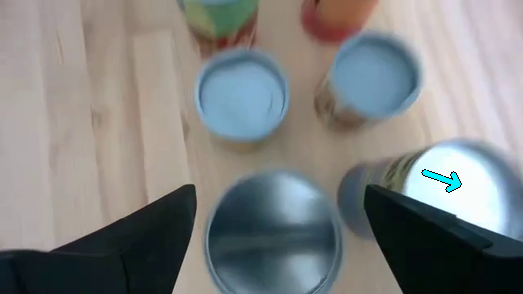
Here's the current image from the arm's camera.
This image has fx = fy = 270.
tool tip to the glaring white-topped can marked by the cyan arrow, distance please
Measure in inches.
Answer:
3.6 inches
